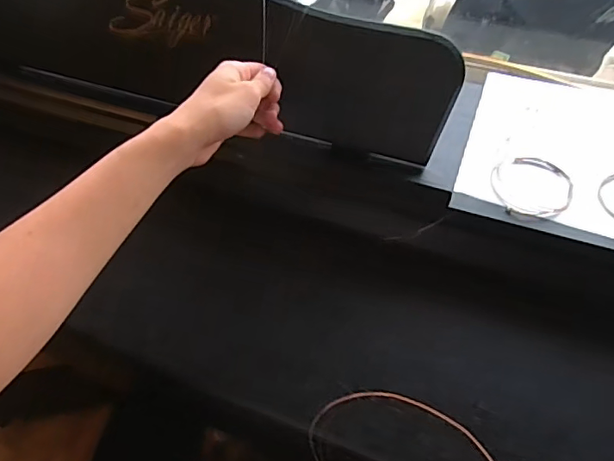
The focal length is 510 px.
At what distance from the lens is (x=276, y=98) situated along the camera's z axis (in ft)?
1.549

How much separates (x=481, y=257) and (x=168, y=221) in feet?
0.988

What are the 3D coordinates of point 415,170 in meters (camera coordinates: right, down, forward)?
(0.102, -0.062, 0.528)

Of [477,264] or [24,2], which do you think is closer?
[477,264]

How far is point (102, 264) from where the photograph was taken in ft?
1.212

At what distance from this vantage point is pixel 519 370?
49.5 cm

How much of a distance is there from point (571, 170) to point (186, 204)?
14.78 inches

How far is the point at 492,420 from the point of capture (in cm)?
48.0

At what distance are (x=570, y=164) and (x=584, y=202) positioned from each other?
1.83 inches

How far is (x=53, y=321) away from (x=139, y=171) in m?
0.122

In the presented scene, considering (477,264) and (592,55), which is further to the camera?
(592,55)

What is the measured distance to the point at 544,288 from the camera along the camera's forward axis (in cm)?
50.7

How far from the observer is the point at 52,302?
331 millimetres

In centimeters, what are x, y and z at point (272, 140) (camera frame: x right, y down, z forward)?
(-3.9, -9.6, 53.1)

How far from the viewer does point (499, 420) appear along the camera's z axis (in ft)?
1.578

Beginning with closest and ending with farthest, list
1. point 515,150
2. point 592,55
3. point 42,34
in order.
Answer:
point 515,150 < point 42,34 < point 592,55

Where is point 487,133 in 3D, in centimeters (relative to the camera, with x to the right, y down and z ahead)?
(18.2, -10.4, 56.5)

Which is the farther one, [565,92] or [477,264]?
[565,92]

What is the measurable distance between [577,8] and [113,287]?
1283mm

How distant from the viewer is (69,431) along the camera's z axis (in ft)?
3.712

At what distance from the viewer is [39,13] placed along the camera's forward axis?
68.4cm

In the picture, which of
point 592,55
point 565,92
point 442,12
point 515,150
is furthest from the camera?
point 442,12

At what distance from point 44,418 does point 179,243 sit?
87.1cm
